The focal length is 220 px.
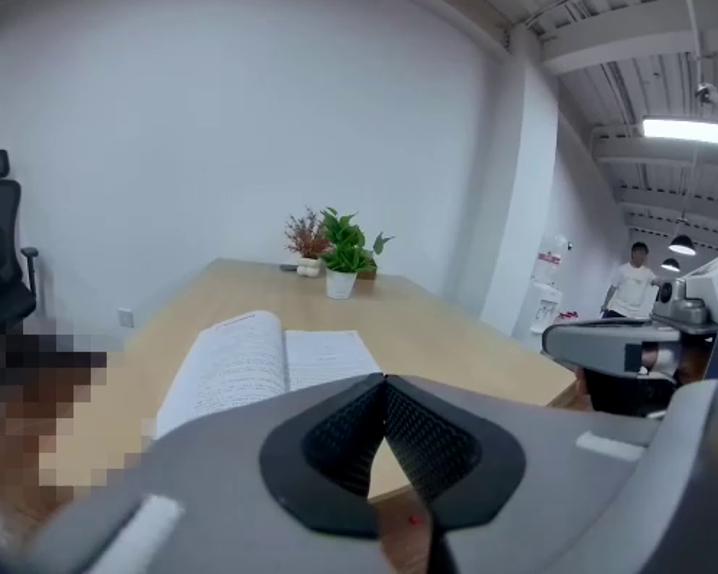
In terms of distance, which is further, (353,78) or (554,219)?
(554,219)

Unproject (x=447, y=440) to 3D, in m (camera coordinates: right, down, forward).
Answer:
(0.029, 0.053, 0.062)

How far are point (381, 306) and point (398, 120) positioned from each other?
0.851m

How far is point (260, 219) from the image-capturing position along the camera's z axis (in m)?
0.817

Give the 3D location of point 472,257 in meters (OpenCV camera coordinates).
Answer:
(0.684, -0.175, 1.201)

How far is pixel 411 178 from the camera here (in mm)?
933

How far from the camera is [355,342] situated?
396mm

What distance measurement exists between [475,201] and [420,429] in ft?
4.303

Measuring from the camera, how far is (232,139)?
26.77 inches

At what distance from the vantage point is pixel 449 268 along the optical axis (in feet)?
3.826

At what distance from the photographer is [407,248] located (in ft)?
3.422

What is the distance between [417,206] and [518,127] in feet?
2.910

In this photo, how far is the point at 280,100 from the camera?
67.1cm

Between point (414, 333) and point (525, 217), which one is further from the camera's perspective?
point (525, 217)

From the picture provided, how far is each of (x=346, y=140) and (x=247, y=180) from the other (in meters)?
0.437

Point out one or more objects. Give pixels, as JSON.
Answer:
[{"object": "book", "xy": [267, 354]}]

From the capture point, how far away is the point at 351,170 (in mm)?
848

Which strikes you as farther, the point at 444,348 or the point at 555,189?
the point at 555,189
